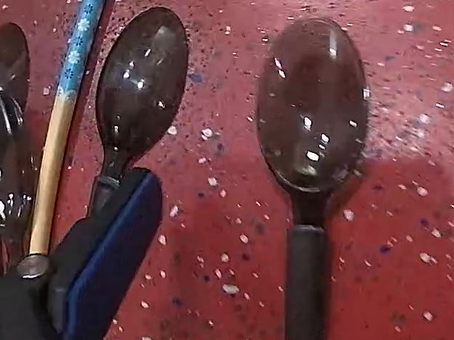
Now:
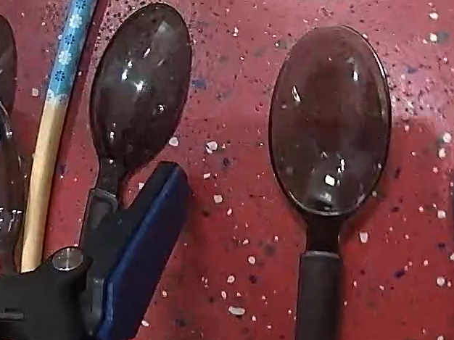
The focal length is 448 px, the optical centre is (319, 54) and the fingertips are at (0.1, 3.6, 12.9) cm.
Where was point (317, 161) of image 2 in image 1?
[300, 141]
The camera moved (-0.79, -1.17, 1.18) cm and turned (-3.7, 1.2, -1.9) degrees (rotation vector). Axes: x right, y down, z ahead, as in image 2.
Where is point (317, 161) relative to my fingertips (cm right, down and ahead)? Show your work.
Match in image 1: (300, 141)
Lens distortion: small
Corrected for the turn = (300, 141) rotated by (3.7, -1.2, 1.9) degrees = (288, 111)
Shift in y = 111 − 161 = -50 px
Pixels from centre = 111 − 54 = 57 px
Depth = (focal length × move down − pixels from centre × move ahead) / shift = (448 × (-1.17) − 57 × 1.18) / (-50) = (-524.16 − 67.26) / (-50) = -591.42 / (-50) = 11.8 cm
Right of the camera = (x − centre x) × depth / focal length = (317 − 319) × 11.8 / 448 = -0.1 cm
Down from the camera = (y − centre y) × depth / focal length = (161 − 54) × 11.8 / 448 = 2.8 cm
From the fingertips = (right, down, depth) − fingertips = (-0.1, 2.8, 11.8) − (0.1, 3.6, 12.9) = (-0.2, -0.8, -1.1) cm
Between the fingers? maybe
